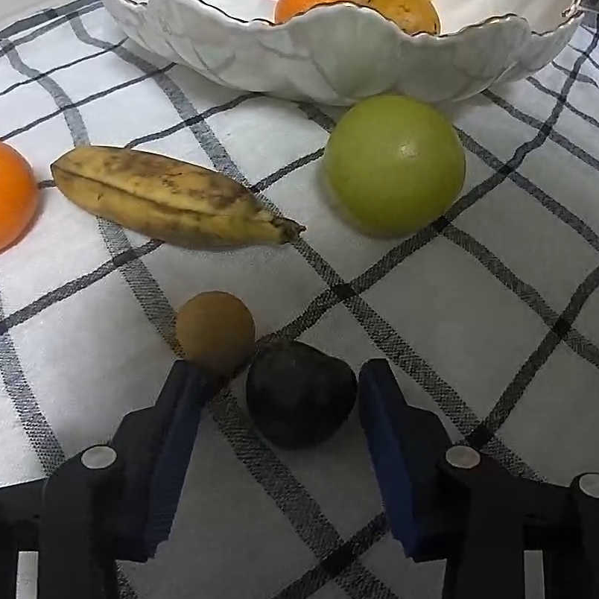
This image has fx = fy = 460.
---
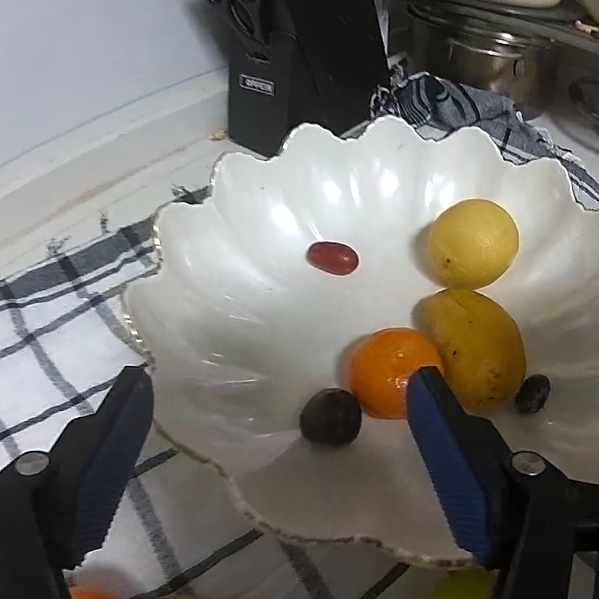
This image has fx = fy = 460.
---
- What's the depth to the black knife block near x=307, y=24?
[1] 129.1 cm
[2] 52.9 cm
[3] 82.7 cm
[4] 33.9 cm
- [4] 33.9 cm
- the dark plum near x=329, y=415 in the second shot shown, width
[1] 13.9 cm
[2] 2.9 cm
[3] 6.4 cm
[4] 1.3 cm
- [2] 2.9 cm
